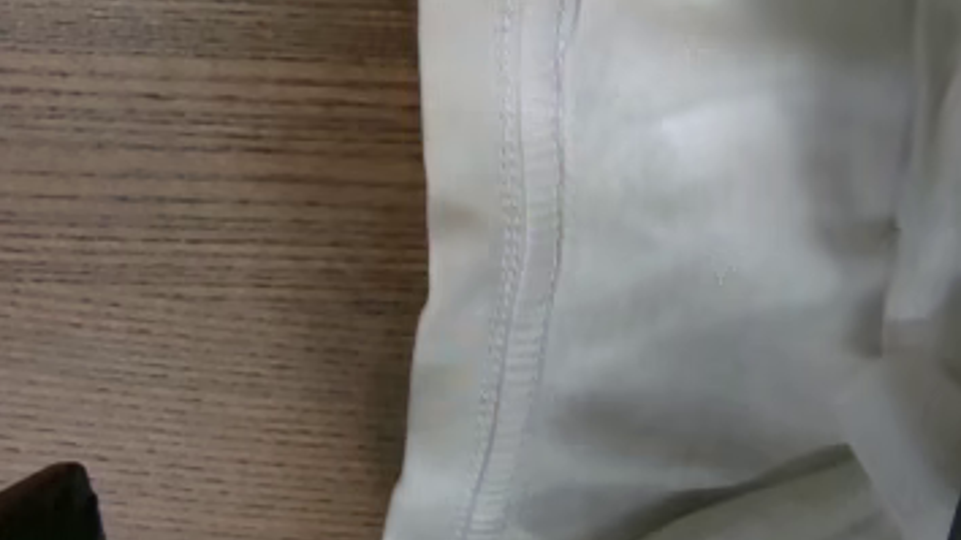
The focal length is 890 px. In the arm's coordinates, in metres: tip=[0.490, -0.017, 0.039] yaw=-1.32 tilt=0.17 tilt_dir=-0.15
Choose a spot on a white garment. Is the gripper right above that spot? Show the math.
White garment: at (916, 123)
Where the gripper would land: (508, 333)
Offset right in the picture ≈ 0.058 m
Offset up in the picture ≈ 0.034 m
Picture right, in the arm's axes = (cos(yaw), sin(yaw)) = (cos(-1.32), sin(-1.32)) = (0.248, -0.969)
Picture up, in the arm's axes = (-sin(yaw), cos(yaw)) = (0.969, 0.248)
Move = offset right · picture right + offset up · picture up = 0.058 · (0.248, -0.969) + 0.034 · (0.969, 0.248) = (0.047, -0.048) m
Goal = tip + move = (0.490, -0.017) + (0.047, -0.048) = (0.537, -0.065) m
Distance to move = √(0.047² + (-0.048)²) = 0.067 m
Lined up (within 0.02 m)? 0.067 ≥ 0.02, so no
